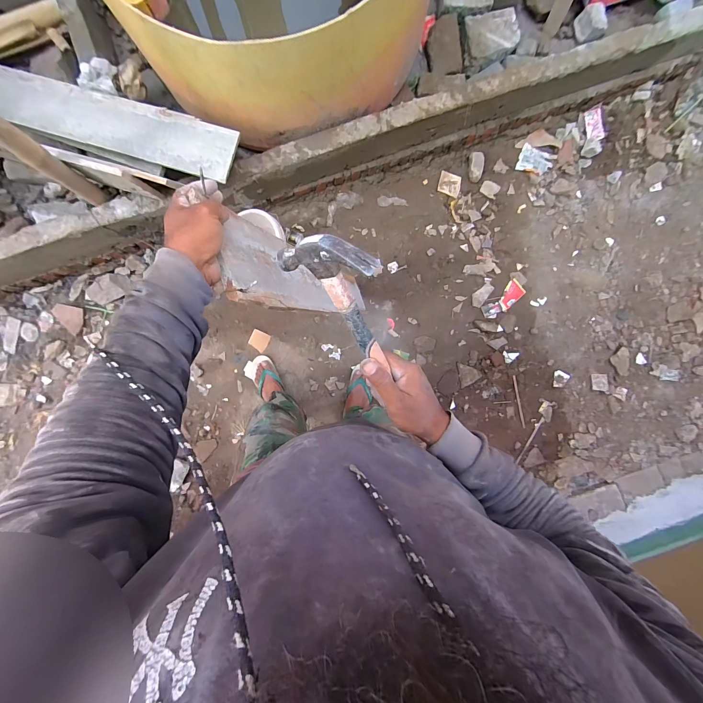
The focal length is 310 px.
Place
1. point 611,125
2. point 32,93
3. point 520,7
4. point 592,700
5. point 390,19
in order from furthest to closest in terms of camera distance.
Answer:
1. point 611,125
2. point 520,7
3. point 32,93
4. point 390,19
5. point 592,700

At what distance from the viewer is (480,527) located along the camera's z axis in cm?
24.7

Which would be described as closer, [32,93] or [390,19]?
[390,19]

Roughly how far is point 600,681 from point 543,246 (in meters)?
1.61

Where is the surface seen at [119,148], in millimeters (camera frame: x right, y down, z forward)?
(-763, -669, 1031)

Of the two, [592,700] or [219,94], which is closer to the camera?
[592,700]

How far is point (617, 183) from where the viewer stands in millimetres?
1418

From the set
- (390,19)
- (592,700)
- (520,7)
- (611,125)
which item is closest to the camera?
(592,700)

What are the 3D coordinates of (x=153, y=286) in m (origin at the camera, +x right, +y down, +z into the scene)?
(-0.210, -0.069, 0.332)

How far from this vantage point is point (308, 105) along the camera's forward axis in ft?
3.19

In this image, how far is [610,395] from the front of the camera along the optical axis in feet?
4.81

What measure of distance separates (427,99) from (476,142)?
1.252ft

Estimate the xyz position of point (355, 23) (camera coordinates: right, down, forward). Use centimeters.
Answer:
(1.0, -83.7, 79.7)

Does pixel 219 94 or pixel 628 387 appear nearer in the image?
pixel 219 94

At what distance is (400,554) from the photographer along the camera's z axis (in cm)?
21.1

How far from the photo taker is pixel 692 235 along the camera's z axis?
4.666 ft

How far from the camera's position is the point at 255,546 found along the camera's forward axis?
0.719ft

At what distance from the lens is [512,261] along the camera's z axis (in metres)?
1.45

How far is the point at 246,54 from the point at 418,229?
86.4 centimetres

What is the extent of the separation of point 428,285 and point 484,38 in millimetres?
954

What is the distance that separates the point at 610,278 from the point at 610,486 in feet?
3.22

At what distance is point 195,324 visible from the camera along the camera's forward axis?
0.37m

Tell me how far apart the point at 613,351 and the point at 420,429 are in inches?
62.23
